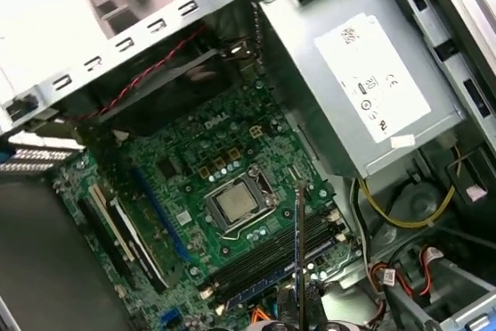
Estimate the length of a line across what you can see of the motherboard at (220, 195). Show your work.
True size ≈ 24.2 cm
Opposite edges: (99, 261), (305, 150)
Size in pixels = √((305 − 99)² + (261 − 150)²) = 234 px
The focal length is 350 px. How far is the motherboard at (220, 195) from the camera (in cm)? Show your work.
Distance from the camera = focal length × true size / size in pixels = 350 × 24.2 / 234 = 36.2 cm
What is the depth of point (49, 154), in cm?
32.2
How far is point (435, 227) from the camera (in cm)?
37.6
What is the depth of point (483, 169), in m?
0.231
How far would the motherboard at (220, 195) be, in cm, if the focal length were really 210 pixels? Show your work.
Distance from the camera = focal length × true size / size in pixels = 210 × 24.2 / 234 = 21.7 cm
